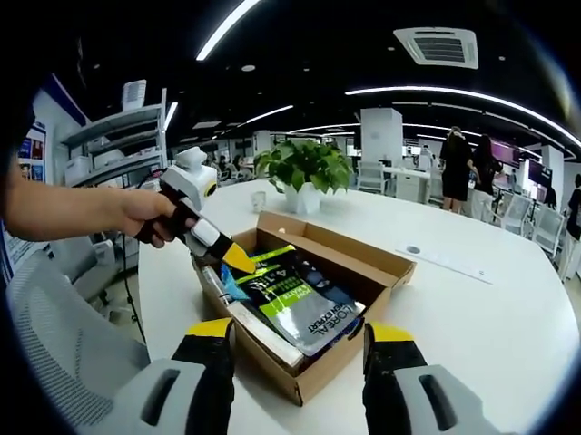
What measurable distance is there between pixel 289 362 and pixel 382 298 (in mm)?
120

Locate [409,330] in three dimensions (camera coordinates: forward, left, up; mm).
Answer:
(231, -170, -148)

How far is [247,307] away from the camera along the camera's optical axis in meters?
0.221

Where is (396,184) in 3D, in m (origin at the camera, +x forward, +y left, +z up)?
(2.821, -1.615, 0.813)

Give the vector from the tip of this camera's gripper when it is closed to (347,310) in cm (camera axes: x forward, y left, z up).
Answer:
(8.7, -4.8, -3.8)

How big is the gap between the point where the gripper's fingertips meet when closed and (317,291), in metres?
0.115

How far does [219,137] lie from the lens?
530.8cm

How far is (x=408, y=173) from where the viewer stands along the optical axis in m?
2.588

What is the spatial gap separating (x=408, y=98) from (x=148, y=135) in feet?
19.322

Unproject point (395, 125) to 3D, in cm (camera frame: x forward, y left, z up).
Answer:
(434.5, -275.5, 308.5)

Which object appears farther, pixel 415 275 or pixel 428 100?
pixel 428 100

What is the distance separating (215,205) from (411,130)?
671.6 cm

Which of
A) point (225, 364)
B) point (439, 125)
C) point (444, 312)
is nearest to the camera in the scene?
point (225, 364)

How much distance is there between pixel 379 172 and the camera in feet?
9.745

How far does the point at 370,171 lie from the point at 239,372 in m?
3.405

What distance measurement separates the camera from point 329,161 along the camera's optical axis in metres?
0.629

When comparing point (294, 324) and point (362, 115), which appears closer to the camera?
point (294, 324)

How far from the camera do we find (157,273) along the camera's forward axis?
39.4 centimetres

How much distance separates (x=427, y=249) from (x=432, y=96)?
16.381 ft

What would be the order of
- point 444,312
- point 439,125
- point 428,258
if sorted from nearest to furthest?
point 444,312, point 428,258, point 439,125

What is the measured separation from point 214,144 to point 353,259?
6.425 meters

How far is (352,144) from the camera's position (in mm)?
5356

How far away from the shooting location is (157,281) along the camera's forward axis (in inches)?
14.21

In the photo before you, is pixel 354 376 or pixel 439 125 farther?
pixel 439 125

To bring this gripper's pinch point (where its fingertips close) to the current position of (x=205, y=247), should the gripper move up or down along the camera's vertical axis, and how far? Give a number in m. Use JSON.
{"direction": "up", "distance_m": 0.037}

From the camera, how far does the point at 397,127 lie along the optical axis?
14.540 feet

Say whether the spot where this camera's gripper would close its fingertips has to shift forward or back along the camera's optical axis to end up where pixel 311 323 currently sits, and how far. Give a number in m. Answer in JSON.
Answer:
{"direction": "forward", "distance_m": 0.069}
